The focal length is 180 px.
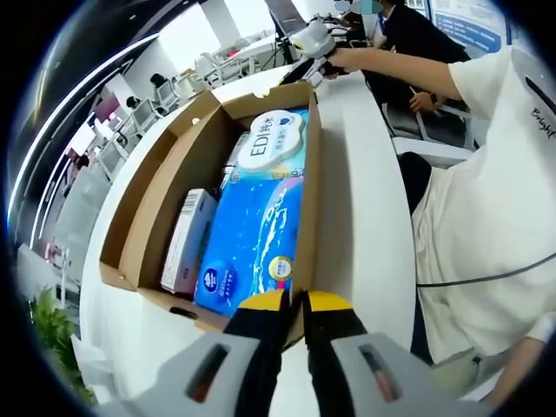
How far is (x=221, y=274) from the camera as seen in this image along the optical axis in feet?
0.456

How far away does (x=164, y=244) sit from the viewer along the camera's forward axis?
0.522 feet

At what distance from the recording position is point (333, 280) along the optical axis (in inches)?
6.78

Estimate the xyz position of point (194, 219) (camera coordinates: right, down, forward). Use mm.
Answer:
(-103, 9, 173)

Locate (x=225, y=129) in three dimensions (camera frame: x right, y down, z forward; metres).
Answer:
(-0.107, -0.132, 0.259)

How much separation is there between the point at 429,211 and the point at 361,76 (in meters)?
0.398

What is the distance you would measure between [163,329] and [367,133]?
1.471 ft

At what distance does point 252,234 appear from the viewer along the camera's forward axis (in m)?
0.150

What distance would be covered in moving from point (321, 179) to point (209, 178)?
15.2cm

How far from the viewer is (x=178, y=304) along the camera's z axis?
11.8cm

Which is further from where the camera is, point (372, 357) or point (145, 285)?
point (145, 285)

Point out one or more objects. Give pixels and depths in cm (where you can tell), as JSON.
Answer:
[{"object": "brown shoe box", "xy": [161, 156], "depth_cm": 28.3}, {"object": "white shirt", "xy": [486, 217]}, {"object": "white carton", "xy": [188, 239], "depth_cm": 16.3}, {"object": "blue tissue pack", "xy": [261, 226], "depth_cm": 15.2}]

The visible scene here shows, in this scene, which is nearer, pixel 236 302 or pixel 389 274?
pixel 236 302

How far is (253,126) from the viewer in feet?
0.733

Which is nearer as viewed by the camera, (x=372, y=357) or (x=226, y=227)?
(x=372, y=357)

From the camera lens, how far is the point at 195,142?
0.672 ft

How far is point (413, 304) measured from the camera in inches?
5.29

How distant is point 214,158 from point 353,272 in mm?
233
